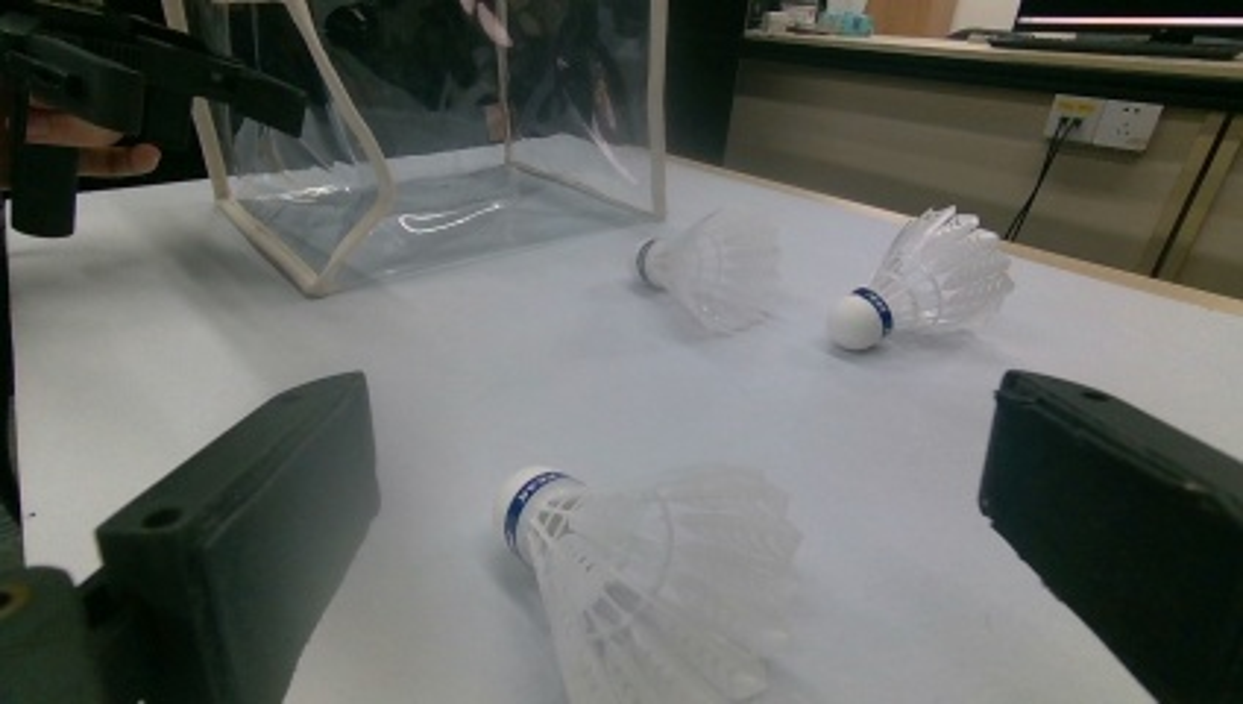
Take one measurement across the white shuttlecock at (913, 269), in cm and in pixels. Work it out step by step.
True size ≈ 5.4 cm
Opposite edges: (905, 226), (926, 332)
Apparent size = √((926 − 905)² + (332 − 226)²) = 108 px
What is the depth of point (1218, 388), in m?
0.273
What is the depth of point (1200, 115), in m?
1.108
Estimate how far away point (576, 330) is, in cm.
30.7
